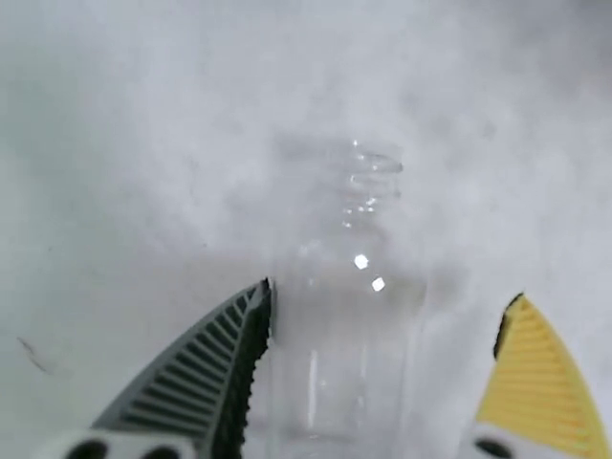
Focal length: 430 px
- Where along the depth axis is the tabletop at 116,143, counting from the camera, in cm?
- 14.7 centimetres from the camera.
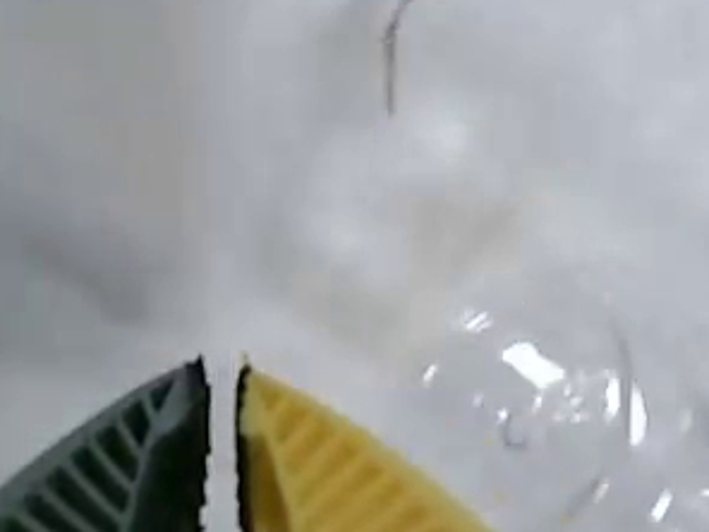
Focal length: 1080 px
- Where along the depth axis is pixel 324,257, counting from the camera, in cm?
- 12.3 centimetres from the camera.
